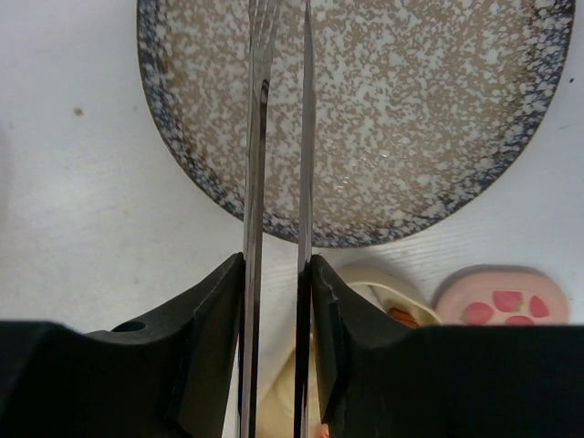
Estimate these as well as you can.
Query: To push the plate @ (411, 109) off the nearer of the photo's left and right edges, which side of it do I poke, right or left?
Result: Left
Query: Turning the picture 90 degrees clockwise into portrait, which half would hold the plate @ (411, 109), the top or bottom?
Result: Bottom
